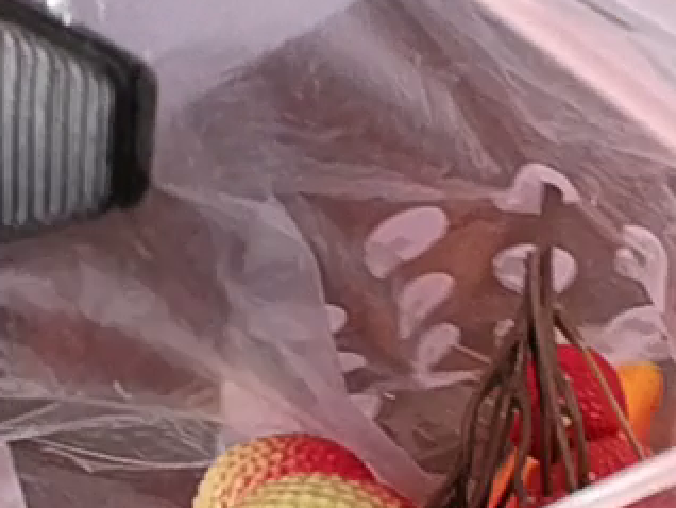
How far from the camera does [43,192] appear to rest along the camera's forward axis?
0.065 m

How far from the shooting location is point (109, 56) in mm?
64

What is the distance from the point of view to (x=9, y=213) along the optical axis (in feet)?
0.214

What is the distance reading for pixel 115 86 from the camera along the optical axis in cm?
6.3
